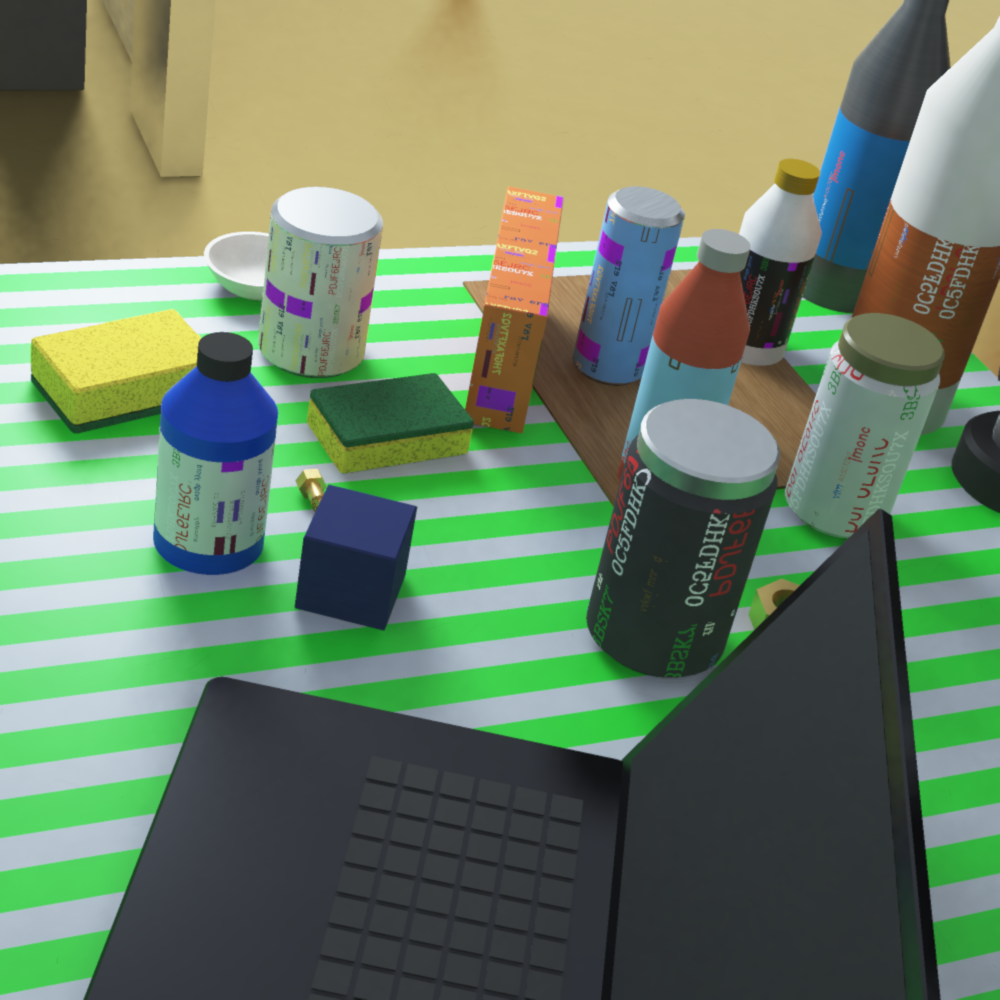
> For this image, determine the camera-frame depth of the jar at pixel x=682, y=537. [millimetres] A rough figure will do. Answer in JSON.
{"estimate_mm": 945}
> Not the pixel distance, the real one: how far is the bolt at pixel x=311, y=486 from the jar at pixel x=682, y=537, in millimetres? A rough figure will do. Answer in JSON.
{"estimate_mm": 254}
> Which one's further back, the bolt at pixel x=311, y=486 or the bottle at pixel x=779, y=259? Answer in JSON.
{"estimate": "bottle"}
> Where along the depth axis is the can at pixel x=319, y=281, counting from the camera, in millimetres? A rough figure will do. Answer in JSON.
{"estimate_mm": 1148}
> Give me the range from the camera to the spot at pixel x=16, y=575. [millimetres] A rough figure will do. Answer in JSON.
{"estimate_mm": 989}
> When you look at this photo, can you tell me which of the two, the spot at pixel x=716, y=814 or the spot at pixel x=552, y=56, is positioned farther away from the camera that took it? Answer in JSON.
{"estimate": "spot at pixel x=552, y=56"}
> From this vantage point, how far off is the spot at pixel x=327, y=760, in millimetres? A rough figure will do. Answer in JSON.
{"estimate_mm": 898}
